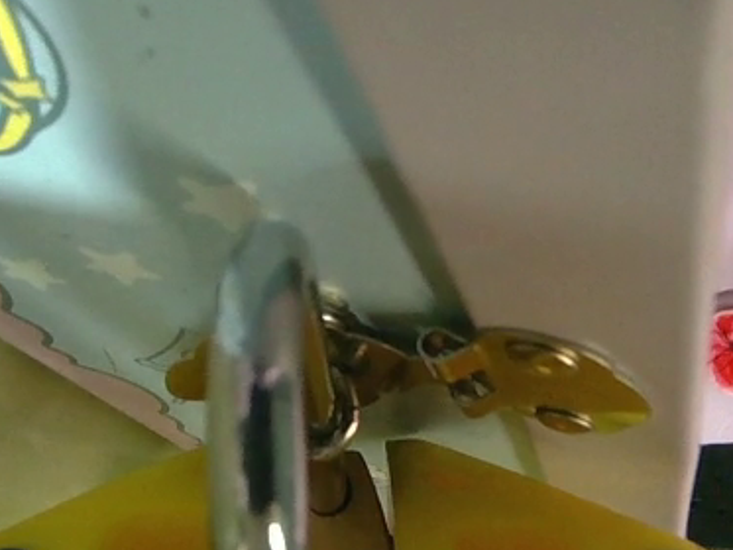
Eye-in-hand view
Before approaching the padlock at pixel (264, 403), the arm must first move 0.5 cm to the left and 3.2 cm up.
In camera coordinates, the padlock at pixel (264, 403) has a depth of 5.5 cm.
